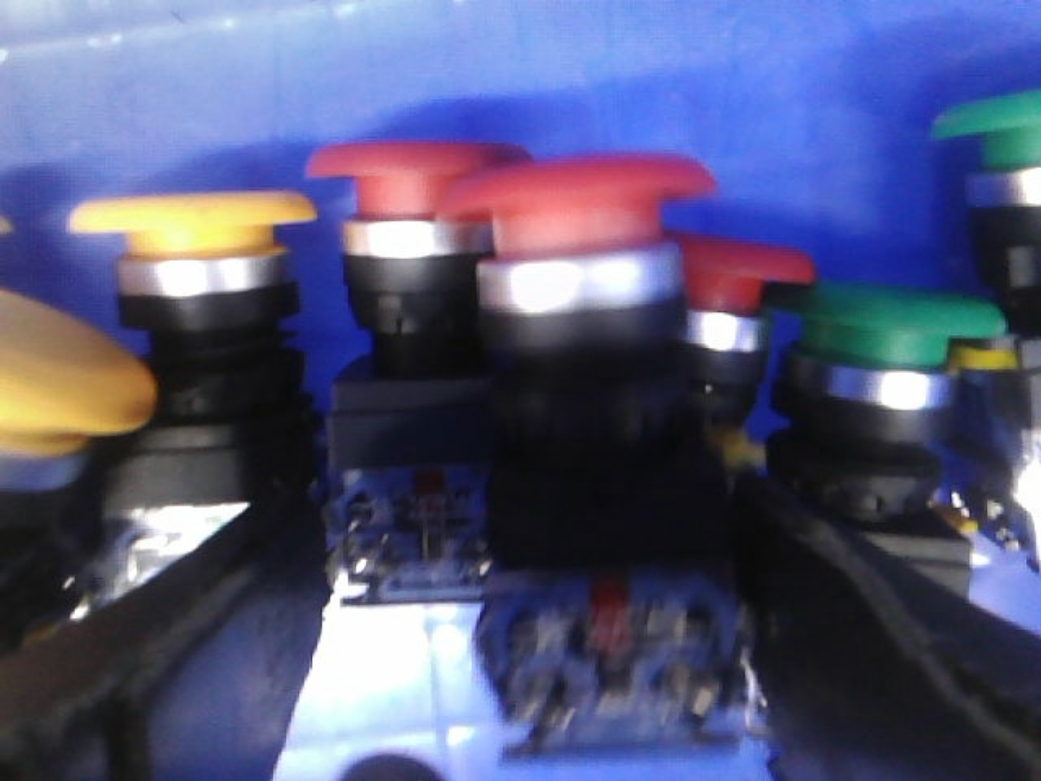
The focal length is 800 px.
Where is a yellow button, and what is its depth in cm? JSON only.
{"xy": [197, 223], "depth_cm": 12.3}
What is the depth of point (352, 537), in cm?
13.5
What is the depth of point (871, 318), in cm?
12.6
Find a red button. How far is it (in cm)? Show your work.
Pixel: (402, 178)
Edges: (418, 142), (418, 218)
Size in pixels = 218 - 142 = 76 px
True size ≈ 1.2 cm
Depth = focal length × true size / size in pixels = 800 × 1.2 / 76 = 12.6 cm
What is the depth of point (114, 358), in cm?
12.0
